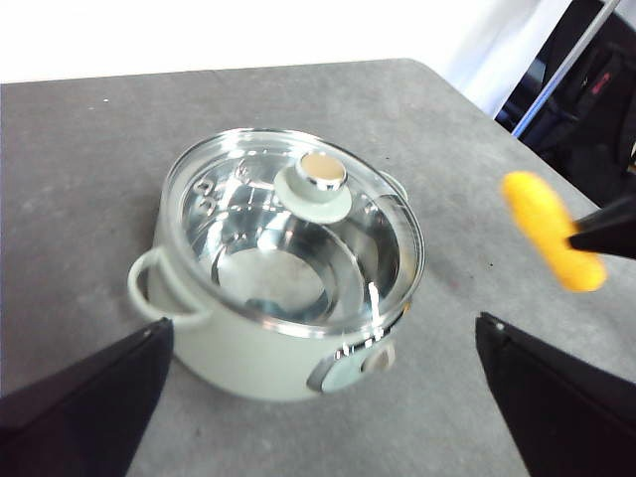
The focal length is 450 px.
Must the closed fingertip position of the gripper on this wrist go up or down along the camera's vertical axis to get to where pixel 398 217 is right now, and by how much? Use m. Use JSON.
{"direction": "up", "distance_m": 0.050}

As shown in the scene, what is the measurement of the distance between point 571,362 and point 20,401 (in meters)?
0.112

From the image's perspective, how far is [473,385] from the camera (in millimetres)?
515

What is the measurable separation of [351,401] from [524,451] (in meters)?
0.366

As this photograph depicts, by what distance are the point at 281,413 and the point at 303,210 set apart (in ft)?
0.651

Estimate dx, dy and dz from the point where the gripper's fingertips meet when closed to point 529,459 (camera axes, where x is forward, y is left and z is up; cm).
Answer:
(-2.6, -4.8, -2.5)

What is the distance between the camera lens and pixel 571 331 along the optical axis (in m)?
0.624

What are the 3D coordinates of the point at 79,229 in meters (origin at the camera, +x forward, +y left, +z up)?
(0.491, 0.266, 0.011)

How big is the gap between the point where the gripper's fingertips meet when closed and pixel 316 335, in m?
0.207

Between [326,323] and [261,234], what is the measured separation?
203 millimetres

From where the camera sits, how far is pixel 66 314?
0.425 meters

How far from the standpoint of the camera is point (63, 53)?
0.617 metres

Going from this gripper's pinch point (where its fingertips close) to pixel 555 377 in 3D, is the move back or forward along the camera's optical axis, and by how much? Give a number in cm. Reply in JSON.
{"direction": "back", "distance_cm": 3.8}

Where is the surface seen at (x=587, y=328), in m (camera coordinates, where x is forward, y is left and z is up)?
(0.639, -0.370, -0.126)

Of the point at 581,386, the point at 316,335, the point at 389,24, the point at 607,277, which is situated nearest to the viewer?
the point at 581,386

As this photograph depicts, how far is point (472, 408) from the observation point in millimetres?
494

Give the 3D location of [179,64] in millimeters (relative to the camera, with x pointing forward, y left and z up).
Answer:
(741, 238, 287)

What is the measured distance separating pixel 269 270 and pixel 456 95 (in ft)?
2.414

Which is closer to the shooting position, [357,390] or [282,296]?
[357,390]

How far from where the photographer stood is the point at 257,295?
48.9 cm

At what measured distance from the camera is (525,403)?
107 millimetres

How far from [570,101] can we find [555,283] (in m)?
1.028

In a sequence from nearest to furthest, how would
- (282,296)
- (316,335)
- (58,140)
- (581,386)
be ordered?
(581,386) < (316,335) < (282,296) < (58,140)

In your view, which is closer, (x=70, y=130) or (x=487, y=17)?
(x=70, y=130)

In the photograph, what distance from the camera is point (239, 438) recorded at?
400 millimetres

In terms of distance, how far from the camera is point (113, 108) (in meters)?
0.637

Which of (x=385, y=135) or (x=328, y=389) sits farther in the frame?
(x=385, y=135)
